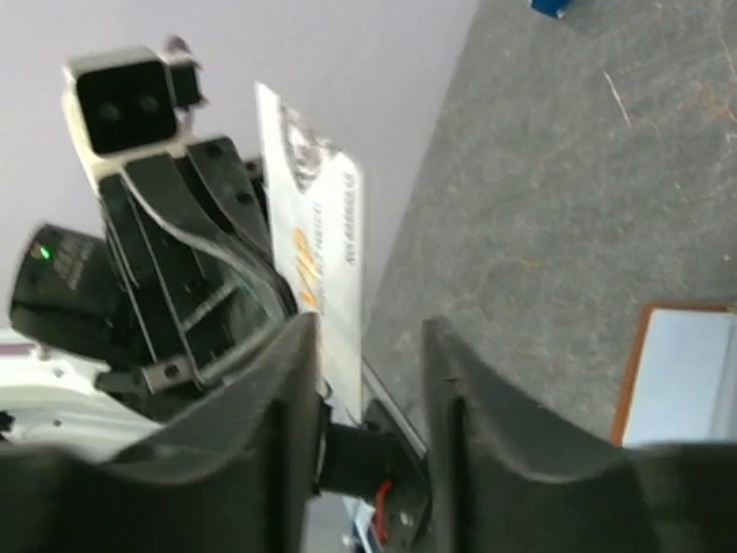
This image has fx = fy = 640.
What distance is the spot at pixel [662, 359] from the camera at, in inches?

12.7

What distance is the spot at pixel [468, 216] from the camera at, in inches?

24.5

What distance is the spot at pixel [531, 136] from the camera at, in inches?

21.5

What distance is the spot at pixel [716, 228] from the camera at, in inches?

12.8

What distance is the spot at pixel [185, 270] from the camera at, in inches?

10.6

